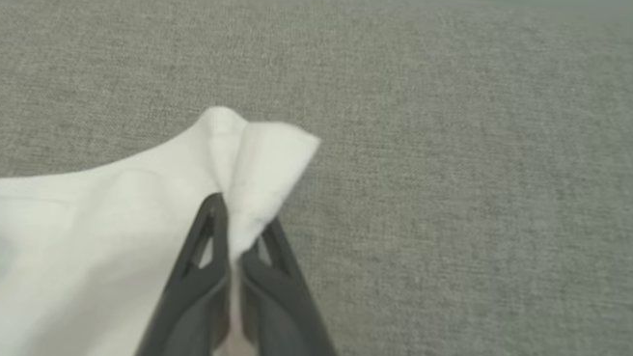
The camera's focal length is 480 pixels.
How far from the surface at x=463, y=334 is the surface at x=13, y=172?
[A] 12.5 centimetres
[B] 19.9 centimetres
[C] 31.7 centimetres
A
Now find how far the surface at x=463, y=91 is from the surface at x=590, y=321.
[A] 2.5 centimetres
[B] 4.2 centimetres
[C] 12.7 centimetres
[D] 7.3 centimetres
D
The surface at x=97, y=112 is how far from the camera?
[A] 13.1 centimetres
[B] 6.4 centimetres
A
